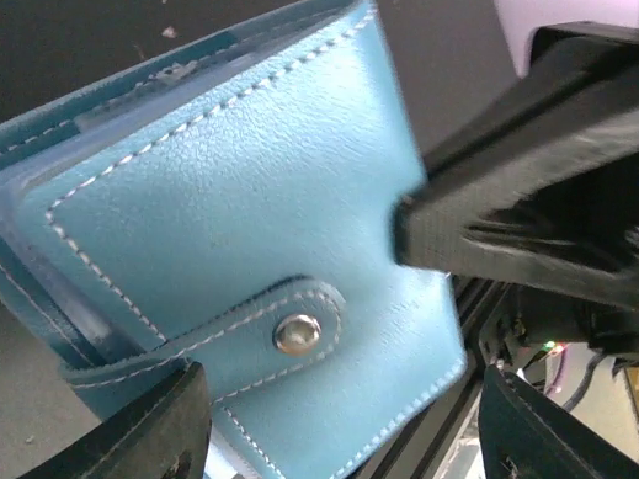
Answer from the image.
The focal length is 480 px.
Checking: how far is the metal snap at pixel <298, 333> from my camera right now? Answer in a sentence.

I'd estimate 99 mm.

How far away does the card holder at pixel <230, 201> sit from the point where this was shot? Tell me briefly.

Somewhere near 85 mm.

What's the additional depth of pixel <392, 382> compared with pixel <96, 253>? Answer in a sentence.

Pixel <392, 382> is farther by 40 mm.

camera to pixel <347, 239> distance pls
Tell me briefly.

Close to 101 mm.

